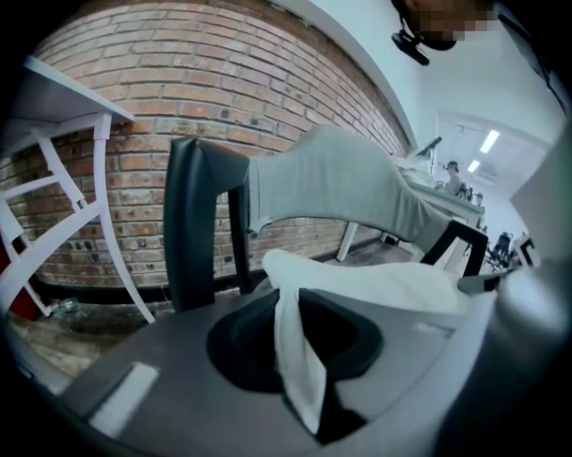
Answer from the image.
Q1. Give the depth of point [401, 242] relative to the camera. Answer in cm.
A1. 167.8 centimeters

Q2. Give the depth of point [331, 235] relative to the camera. Answer in cm.
A2. 98.0 centimeters

Q3. Give the depth of point [398, 153] relative to the camera. Answer in cm.
A3. 117.0 centimeters

Q4. Give the depth of point [328, 178] relative to the camera. Answer in cm.
A4. 32.9 centimeters

Q5. Give the depth of point [340, 237] relative to the camera. Answer in cm.
A5. 108.4 centimeters

